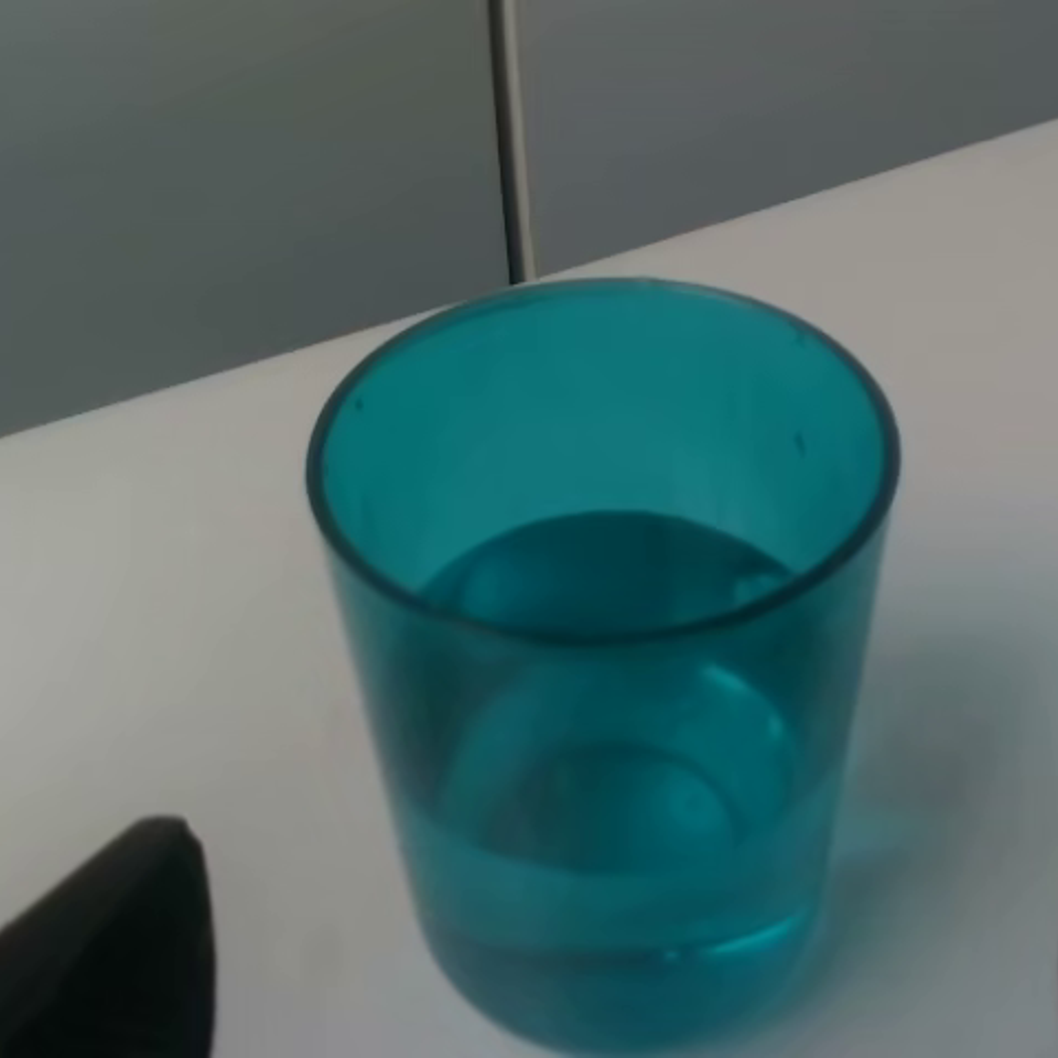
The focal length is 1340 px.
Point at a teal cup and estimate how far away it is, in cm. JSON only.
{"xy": [609, 664], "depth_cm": 14.4}
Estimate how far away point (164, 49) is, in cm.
40.9
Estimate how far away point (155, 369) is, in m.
0.47
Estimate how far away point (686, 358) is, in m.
0.20
